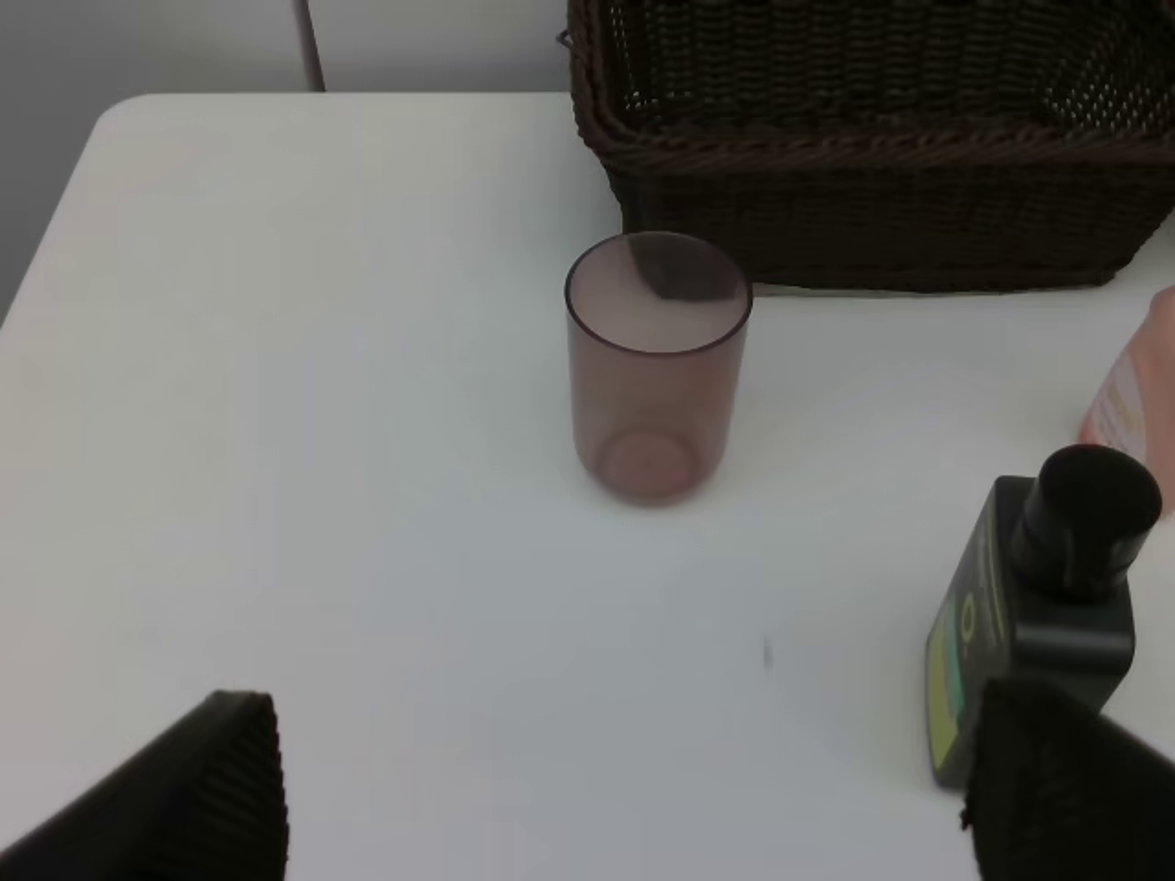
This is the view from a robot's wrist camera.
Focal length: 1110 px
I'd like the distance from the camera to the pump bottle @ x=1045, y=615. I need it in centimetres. 31.0 cm
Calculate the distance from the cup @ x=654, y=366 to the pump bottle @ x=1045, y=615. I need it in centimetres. 15.4 cm
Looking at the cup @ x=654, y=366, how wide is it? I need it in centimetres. 6.3 cm
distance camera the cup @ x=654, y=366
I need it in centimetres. 39.5 cm
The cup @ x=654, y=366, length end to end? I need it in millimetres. 111 mm
